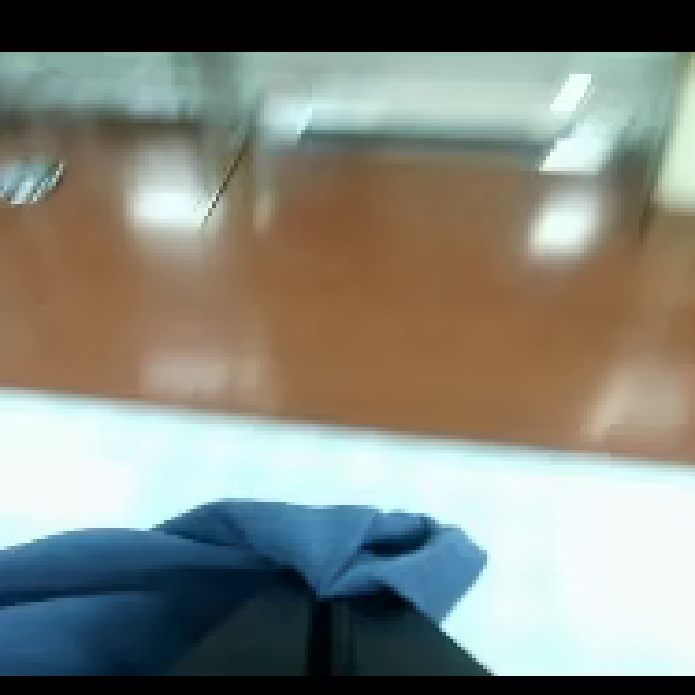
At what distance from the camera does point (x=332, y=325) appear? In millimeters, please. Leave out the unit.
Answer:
1059
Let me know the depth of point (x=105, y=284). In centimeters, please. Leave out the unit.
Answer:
113.1
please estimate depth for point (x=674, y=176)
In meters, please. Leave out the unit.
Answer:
1.273
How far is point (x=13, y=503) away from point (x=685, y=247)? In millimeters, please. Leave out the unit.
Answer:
899
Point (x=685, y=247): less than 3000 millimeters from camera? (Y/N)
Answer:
Y
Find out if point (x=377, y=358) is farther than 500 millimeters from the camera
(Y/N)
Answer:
Y
